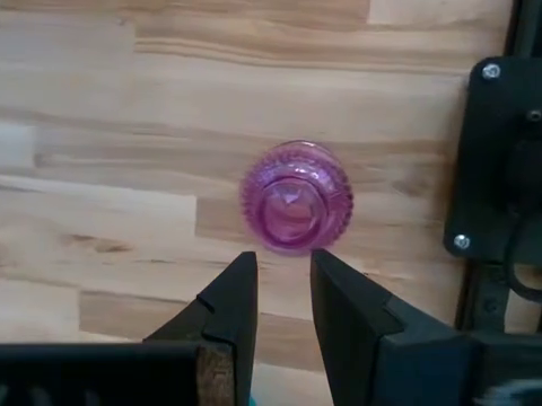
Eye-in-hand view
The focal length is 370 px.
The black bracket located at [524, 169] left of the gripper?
no
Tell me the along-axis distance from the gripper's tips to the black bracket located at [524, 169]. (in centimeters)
9.8 cm
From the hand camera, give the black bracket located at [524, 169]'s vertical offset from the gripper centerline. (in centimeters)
up 0.3 cm
